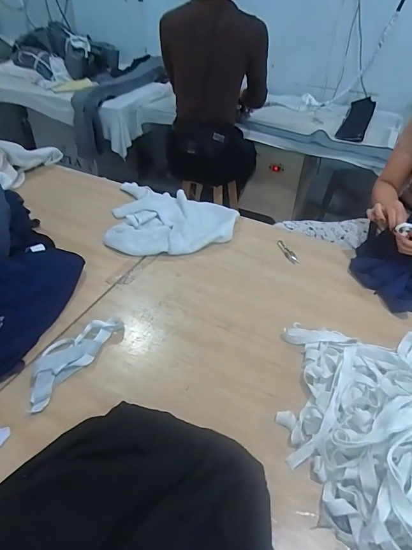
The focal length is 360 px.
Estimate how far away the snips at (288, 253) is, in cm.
102.8
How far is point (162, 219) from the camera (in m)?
1.096
